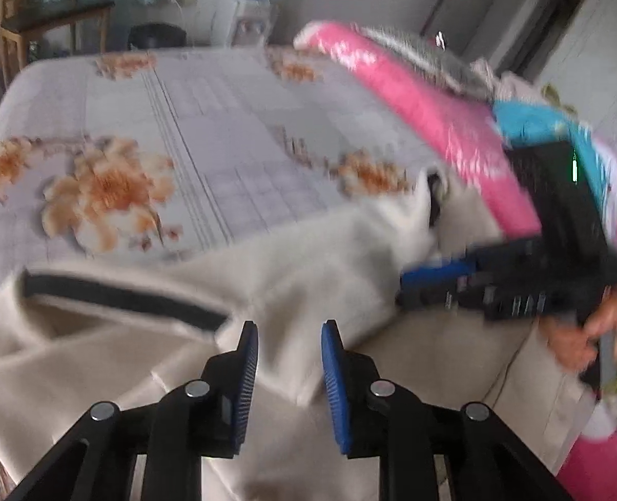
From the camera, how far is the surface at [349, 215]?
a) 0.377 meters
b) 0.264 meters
b
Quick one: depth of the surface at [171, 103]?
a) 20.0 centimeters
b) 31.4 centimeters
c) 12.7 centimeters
b
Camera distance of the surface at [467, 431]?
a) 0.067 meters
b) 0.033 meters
a
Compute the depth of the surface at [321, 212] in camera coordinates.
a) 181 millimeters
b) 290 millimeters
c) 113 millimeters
b
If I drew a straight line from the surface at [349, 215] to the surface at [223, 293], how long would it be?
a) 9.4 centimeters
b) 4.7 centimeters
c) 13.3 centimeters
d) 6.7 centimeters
c
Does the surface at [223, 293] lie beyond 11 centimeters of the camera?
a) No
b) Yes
b
